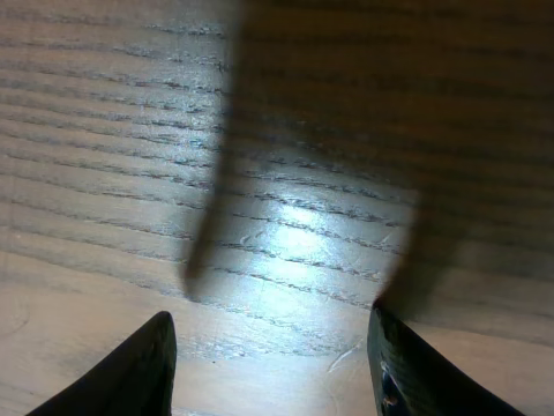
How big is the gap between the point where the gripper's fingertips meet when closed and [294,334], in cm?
1.3

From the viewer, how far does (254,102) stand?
0.228 ft

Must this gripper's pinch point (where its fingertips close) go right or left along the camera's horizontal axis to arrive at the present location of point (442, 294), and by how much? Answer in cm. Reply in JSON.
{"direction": "right", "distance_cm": 4.2}

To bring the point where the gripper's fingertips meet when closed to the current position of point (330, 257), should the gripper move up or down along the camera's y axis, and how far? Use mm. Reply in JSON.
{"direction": "up", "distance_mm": 23}

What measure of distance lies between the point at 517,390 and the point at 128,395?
10.1cm

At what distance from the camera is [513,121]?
6.5cm

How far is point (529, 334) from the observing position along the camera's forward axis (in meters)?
0.091

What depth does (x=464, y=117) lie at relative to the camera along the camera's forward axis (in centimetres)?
6.5

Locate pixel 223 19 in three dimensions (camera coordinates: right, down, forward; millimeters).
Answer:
(-9, -32, 62)

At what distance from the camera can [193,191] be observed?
0.272 ft

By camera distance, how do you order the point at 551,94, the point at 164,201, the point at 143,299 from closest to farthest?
the point at 551,94, the point at 164,201, the point at 143,299

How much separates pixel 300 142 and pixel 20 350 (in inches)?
5.34

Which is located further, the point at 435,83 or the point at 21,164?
the point at 21,164

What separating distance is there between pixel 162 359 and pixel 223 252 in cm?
2.8

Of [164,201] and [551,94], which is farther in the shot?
[164,201]

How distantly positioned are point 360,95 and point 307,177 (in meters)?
0.019

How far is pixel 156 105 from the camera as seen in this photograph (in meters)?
0.073

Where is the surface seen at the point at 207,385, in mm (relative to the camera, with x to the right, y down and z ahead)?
(-24, 61, 128)

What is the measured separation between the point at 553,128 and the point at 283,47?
1.89 inches

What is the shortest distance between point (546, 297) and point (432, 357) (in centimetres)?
3.6

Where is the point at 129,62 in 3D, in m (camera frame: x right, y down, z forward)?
(-0.027, -0.027, 0.069)

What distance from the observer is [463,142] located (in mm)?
68

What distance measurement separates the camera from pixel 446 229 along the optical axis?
7.9 cm

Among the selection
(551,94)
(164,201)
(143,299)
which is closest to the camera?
(551,94)

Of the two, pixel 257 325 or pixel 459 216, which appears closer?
pixel 459 216

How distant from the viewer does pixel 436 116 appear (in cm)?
6.6

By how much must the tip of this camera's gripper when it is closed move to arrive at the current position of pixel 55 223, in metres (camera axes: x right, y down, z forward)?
(-0.055, -0.030, 0.001)
